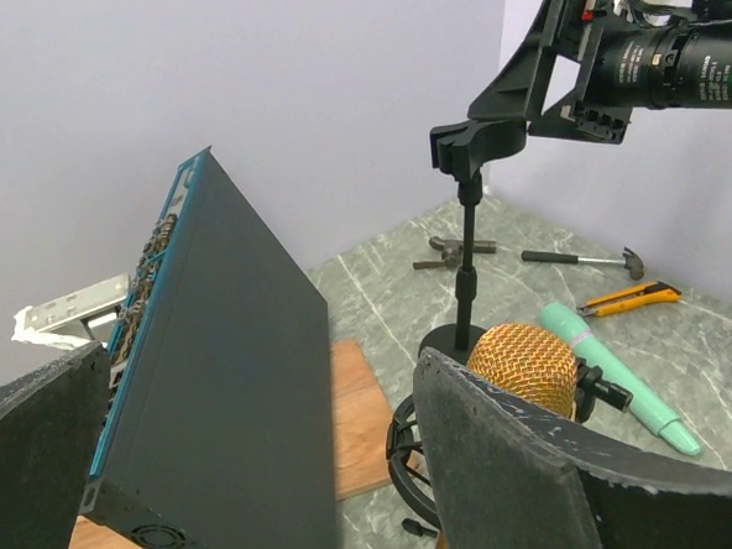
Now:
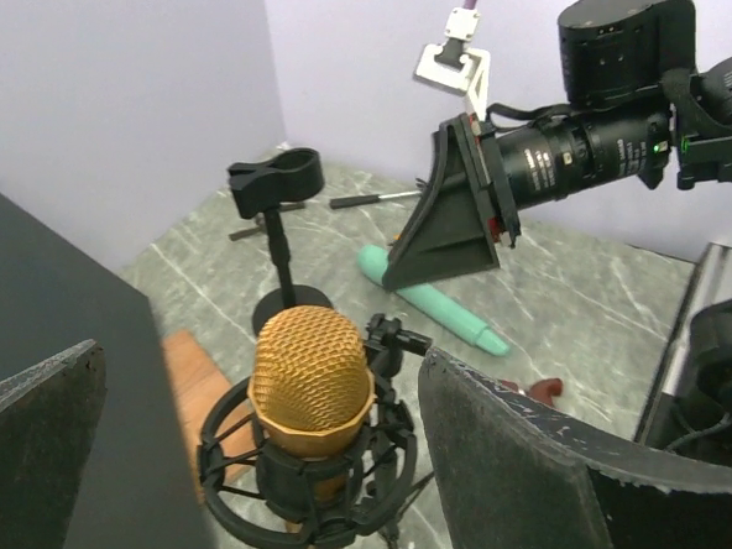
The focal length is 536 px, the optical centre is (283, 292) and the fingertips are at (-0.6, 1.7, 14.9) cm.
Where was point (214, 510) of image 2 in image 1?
[400, 481]
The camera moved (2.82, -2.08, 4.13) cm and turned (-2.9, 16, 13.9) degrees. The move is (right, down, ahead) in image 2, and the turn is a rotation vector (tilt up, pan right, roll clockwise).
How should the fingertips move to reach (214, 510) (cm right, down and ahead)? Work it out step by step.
Match in image 1: (400, 481)
Lens distortion: small
With the camera's turn undone = (400, 481) rotated by (2.9, -16, -13.9) degrees = (286, 432)
Parallax in y = 432 - 510 = -78 px
Pixels from centre = 432 - 292 = 140 px
Depth = (focal length * move down - pixels from centre * move ahead) / parallax = (536 * (-2.08) - 140 * 4.13) / (-78) = (-1114.88 - 578.2) / (-78) = -1693.08 / (-78) = 21.7 cm
Right of the camera = (x - centre x) * depth / focal length = (214 - 283) * 21.7 / 536 = -2.8 cm
Down from the camera = (y - centre y) * depth / focal length = (510 - 292) * 21.7 / 536 = 8.8 cm
From the fingertips = (right, down, depth) - fingertips = (-2.8, 8.8, 21.7) - (-0.6, 1.7, 14.9) = (-2.2, 7.1, 6.8) cm
Would the fingertips close on that exact spot? no
